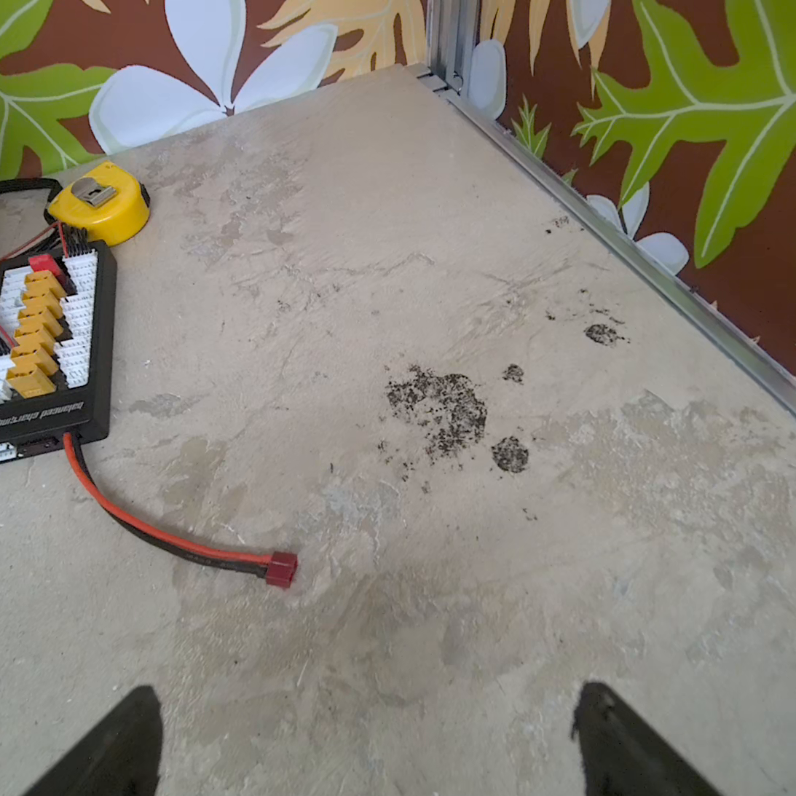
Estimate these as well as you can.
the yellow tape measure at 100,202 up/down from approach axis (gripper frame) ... Up: 7 centimeters.
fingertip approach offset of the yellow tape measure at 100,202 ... 30 centimeters.
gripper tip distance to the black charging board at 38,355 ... 26 centimeters.
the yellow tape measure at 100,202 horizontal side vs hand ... Left.
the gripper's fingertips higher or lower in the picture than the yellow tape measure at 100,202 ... Lower.
